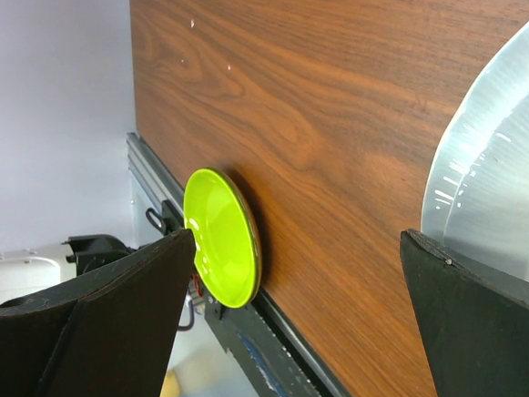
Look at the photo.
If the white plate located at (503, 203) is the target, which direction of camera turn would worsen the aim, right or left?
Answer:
left
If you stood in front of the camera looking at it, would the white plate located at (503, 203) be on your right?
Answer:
no
